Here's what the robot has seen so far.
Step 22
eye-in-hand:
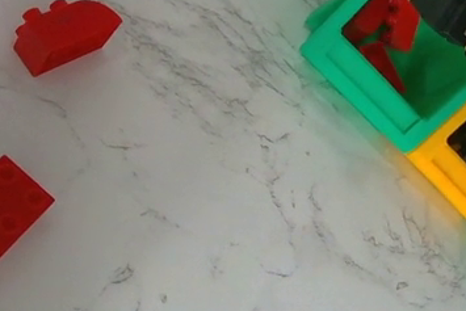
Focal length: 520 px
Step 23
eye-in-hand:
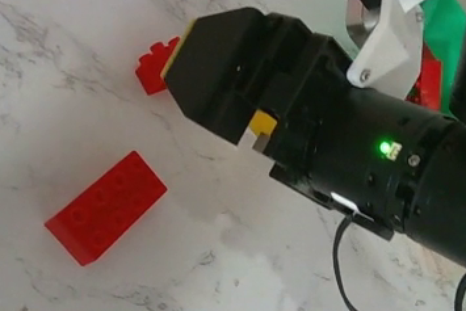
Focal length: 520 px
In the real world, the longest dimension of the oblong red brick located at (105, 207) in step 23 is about 6.5 cm.
